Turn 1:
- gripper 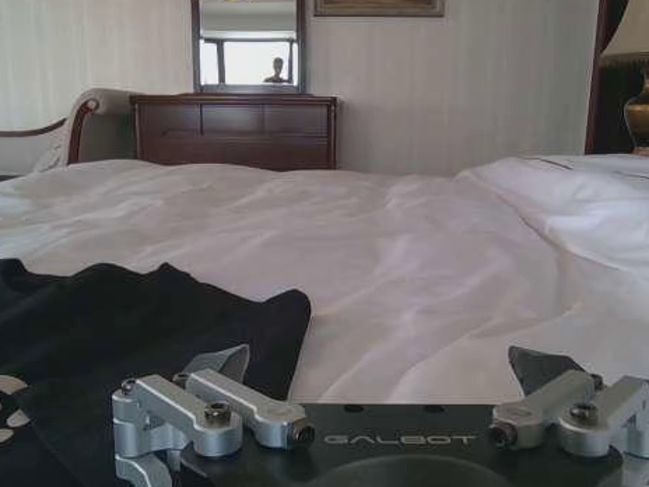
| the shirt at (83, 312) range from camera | 43.8 cm |
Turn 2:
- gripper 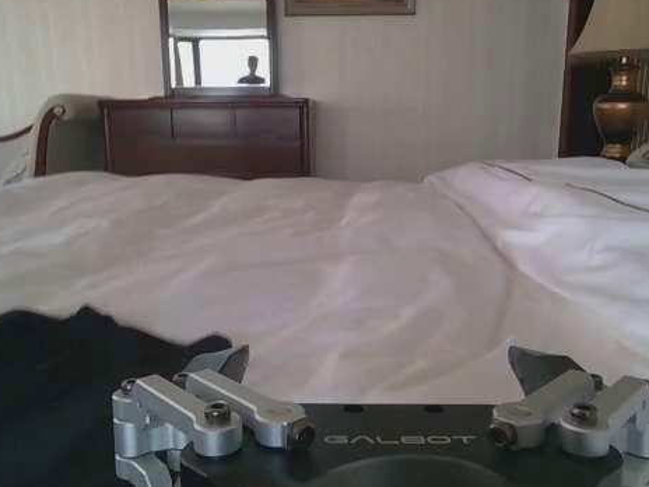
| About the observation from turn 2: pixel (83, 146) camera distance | 313.3 cm |
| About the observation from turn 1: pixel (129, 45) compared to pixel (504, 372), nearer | pixel (504, 372) |
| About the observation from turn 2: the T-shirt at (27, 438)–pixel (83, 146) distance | 309.0 cm |
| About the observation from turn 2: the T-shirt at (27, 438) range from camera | 35.1 cm |
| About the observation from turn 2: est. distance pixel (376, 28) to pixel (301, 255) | 291.0 cm |
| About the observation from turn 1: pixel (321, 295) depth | 53.2 cm |
